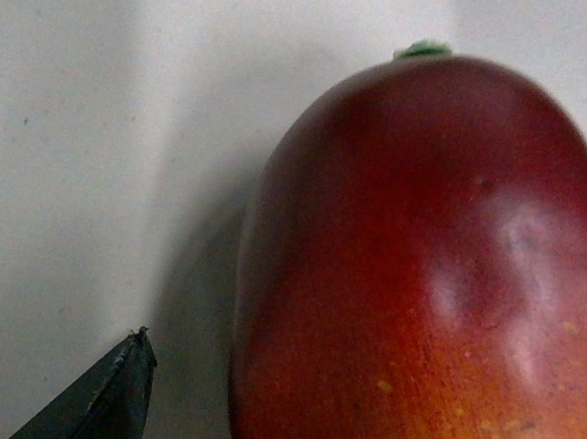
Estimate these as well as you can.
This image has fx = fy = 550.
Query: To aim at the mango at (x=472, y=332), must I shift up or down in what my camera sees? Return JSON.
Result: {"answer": "up"}
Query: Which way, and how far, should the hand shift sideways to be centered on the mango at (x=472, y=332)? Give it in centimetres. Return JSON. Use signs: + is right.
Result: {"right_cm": 0.8}
